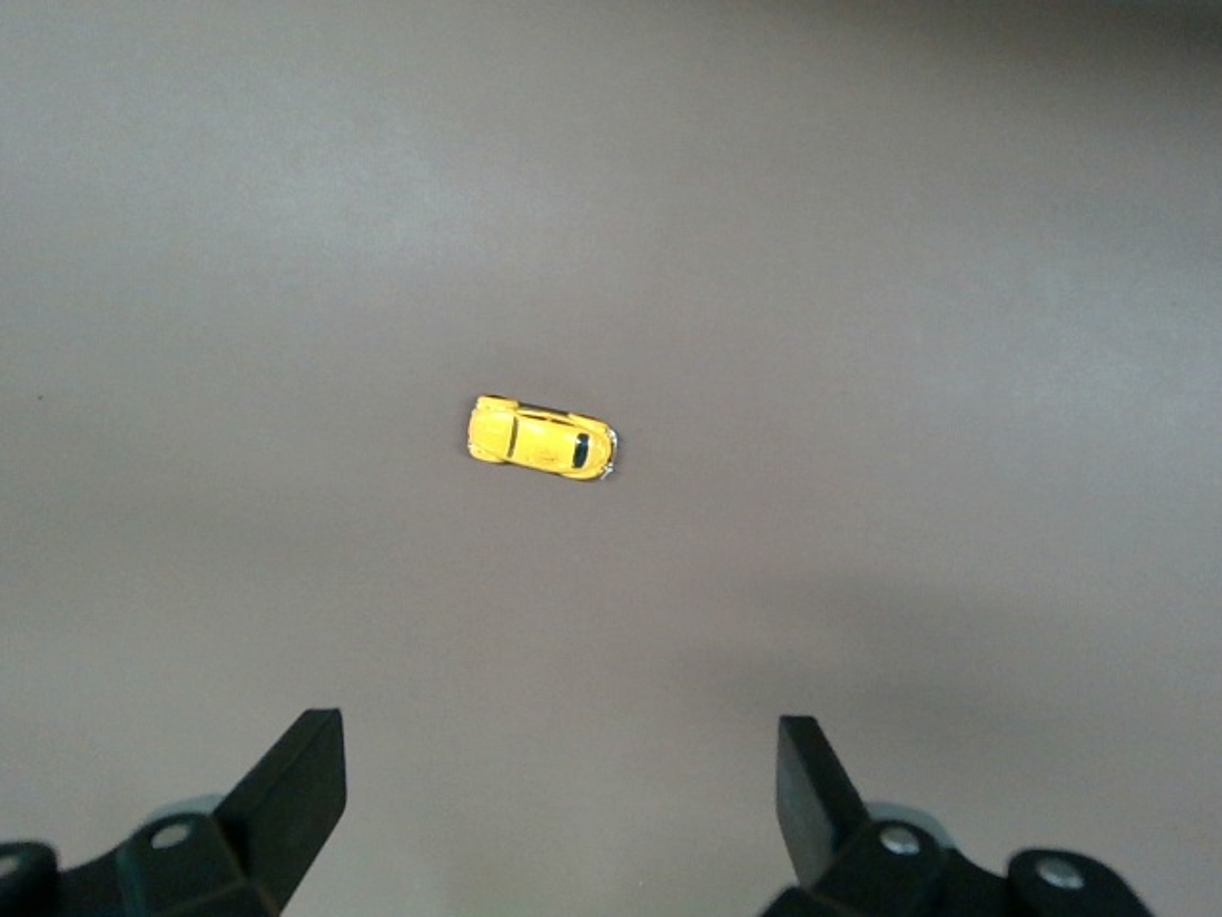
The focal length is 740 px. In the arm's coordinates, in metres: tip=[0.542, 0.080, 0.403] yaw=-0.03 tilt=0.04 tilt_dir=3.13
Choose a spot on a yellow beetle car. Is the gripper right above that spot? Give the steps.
Yellow beetle car: pixel (537, 438)
Spot straight below the gripper: (617, 477)
Offset right in the picture ≈ -0.056 m
Offset up in the picture ≈ 0.034 m
Picture right, in the arm's axes = (cos(yaw), sin(yaw)) = (cos(-0.03), sin(-0.03)) = (1.000, -0.030)
Picture up, in the arm's axes = (-sin(yaw), cos(yaw)) = (0.030, 1.000)
Move = offset right × picture right + offset up × picture up = -0.056 × (1.000, -0.030) + 0.034 × (0.030, 1.000) = (-0.055, 0.036) m
Target = tip + move = (0.542, 0.080) + (-0.055, 0.036) = (0.487, 0.116) m
Length of the move = √((-0.055)² + 0.036²) = 0.066 m
Lined up (within 0.02 m)? 0.066 ≥ 0.02, so no
